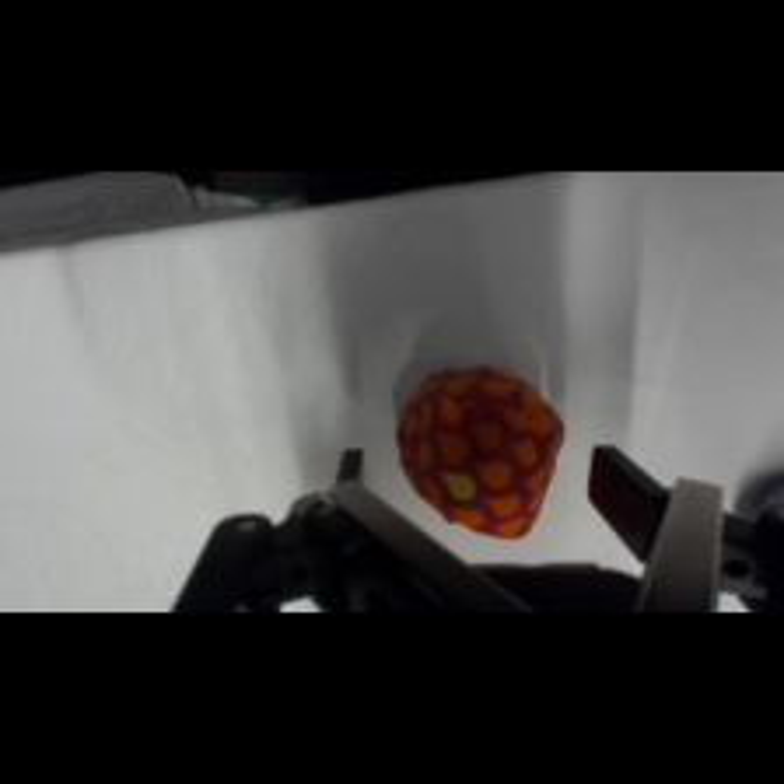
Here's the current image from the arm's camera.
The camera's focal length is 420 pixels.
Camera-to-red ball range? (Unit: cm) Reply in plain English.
The camera's distance to the red ball comes out to 14.6 cm.

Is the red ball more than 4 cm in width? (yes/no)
Yes

